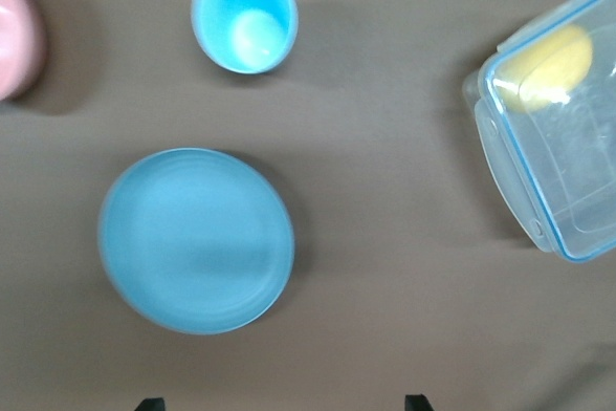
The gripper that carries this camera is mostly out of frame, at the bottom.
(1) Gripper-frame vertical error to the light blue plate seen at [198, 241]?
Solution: Up by 4.0 centimetres.
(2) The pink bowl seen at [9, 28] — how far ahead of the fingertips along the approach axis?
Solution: 23.7 centimetres.
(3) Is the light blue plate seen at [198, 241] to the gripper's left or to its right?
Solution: Left.
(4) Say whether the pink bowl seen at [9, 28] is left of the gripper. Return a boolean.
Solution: True
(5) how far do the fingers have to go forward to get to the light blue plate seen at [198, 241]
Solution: 28.4 centimetres.
